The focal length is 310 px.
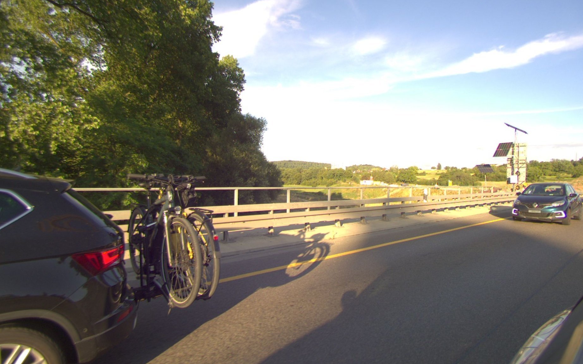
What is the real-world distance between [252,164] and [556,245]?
32068 millimetres

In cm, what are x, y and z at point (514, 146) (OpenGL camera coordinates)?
(1908, 292, -2701)

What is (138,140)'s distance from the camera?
2217 cm

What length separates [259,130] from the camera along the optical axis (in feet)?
146

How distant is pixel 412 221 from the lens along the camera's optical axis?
11.6 metres

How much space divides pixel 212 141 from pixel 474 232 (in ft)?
121

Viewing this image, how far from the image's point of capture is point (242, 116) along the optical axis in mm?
40092

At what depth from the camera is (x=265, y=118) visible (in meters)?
45.4

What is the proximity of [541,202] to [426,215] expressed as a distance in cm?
401

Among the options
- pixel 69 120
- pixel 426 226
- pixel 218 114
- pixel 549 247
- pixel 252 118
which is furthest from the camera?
pixel 218 114

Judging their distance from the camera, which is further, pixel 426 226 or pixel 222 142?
pixel 222 142

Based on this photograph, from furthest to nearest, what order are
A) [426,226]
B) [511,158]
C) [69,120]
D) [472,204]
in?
[511,158], [472,204], [69,120], [426,226]

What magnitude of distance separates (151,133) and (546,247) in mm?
24798

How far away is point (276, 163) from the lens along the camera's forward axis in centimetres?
5286

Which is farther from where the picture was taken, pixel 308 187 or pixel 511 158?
pixel 511 158

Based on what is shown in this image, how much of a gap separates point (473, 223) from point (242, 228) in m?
8.84

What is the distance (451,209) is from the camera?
629 inches

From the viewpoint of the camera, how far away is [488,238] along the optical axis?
8.56 metres

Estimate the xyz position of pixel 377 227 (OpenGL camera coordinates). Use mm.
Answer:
(2689, -1395, -9936)

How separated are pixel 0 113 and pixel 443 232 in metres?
18.2

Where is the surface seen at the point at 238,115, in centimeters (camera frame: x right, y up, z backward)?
(-683, 825, -4031)

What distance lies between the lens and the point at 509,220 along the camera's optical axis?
491 inches
